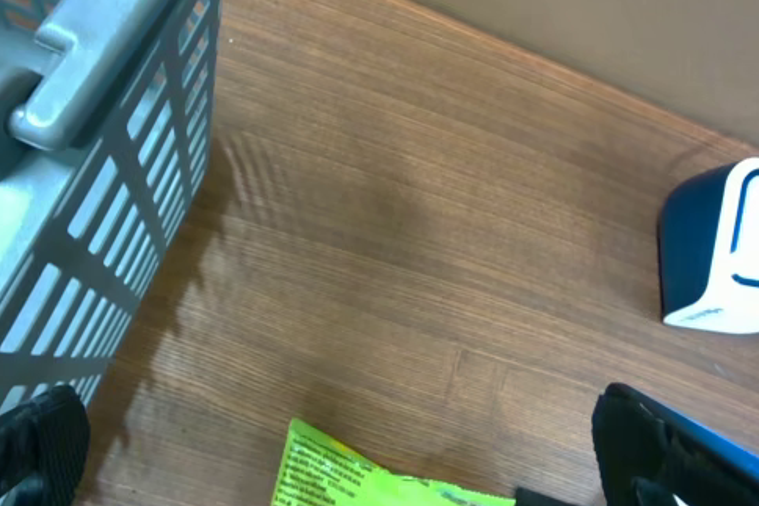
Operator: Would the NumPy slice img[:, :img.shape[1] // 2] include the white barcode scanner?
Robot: no
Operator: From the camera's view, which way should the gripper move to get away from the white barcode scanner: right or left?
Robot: left
